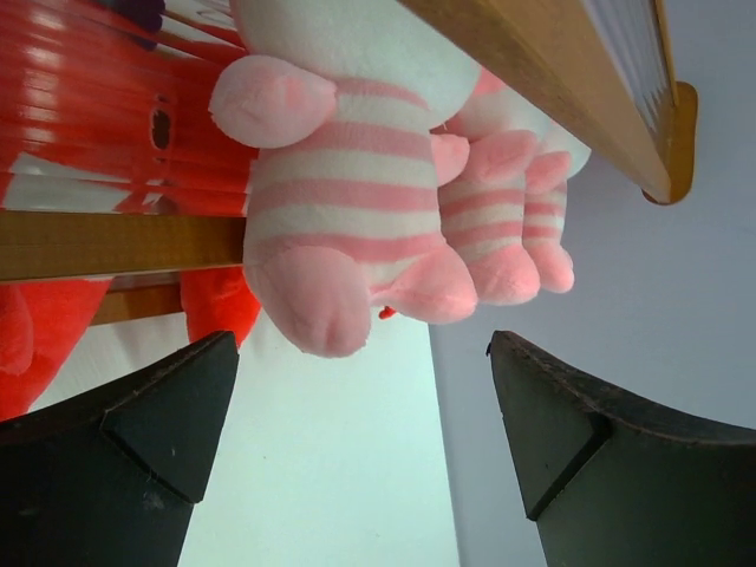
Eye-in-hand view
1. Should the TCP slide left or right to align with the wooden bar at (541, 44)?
right
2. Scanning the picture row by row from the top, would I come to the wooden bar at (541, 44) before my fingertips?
yes
